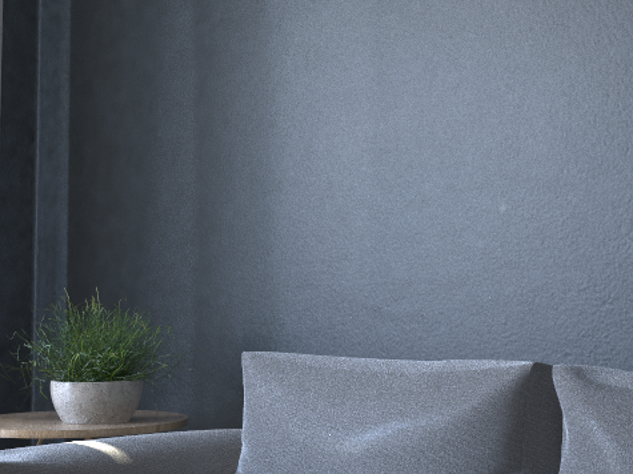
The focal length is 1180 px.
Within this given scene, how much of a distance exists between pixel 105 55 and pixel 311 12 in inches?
37.2

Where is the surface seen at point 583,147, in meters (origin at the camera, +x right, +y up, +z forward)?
(0.58, 0.20, 2.55)

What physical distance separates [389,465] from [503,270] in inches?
22.2

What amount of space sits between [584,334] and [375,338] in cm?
61

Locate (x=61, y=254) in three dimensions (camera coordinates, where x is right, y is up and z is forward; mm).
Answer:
(-845, -59, 3970)

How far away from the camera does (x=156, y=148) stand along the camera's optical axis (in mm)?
3627

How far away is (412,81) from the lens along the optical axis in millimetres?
2903

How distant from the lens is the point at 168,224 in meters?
3.57

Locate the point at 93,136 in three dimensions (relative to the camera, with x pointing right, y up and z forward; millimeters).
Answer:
(-722, 328, 3869)

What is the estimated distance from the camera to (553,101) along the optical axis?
260cm

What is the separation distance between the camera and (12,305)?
158 inches

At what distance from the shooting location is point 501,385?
2.27m

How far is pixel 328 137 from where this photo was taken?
10.2ft

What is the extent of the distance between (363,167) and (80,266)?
50.3 inches

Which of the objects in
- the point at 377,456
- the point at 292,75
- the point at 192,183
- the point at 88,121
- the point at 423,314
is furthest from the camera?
the point at 88,121

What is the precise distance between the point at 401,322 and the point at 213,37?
3.60 ft

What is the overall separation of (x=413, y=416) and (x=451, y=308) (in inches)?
18.6

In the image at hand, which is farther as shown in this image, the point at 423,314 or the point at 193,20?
the point at 193,20

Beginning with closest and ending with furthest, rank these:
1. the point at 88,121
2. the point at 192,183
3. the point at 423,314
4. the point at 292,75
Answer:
the point at 423,314 < the point at 292,75 < the point at 192,183 < the point at 88,121

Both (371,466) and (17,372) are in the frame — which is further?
(17,372)

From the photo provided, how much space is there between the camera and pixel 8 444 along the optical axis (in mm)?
3983

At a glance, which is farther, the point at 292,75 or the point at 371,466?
the point at 292,75

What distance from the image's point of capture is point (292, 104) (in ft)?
10.5
